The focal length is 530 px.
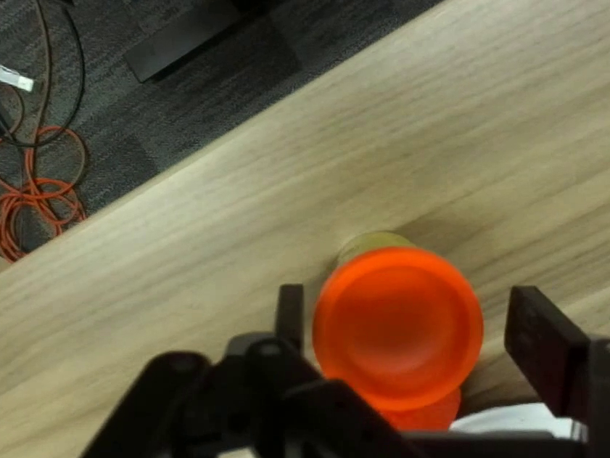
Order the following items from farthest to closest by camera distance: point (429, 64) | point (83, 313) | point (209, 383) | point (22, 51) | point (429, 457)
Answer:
point (22, 51) → point (83, 313) → point (429, 64) → point (209, 383) → point (429, 457)

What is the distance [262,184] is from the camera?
205 mm

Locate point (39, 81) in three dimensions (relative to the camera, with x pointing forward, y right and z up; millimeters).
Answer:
(1274, -628, 348)

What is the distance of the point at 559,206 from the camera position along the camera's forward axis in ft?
0.659

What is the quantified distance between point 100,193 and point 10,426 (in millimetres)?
1172

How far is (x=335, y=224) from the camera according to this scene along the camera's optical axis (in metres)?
0.207

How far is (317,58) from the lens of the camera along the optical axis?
4.022ft

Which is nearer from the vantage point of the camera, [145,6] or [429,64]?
[429,64]

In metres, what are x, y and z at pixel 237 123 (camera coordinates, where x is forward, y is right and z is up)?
(1.272, -0.160, 0.250)

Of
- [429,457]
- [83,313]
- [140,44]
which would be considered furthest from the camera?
[140,44]

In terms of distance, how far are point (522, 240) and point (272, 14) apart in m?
1.131

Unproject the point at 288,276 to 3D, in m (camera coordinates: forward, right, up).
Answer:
(0.212, -0.007, -0.019)

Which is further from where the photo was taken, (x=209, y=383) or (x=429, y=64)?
(x=429, y=64)

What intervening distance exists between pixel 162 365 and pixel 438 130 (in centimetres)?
13.3

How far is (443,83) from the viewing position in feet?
0.634

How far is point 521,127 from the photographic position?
195 mm

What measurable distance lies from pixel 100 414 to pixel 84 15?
1.229m

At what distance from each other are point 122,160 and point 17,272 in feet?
3.788

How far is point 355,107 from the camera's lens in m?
0.197

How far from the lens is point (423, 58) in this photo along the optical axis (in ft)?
0.628

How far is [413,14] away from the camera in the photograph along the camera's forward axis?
1.191m

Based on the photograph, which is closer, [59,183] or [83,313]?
[83,313]

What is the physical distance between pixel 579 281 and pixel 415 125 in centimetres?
8.9
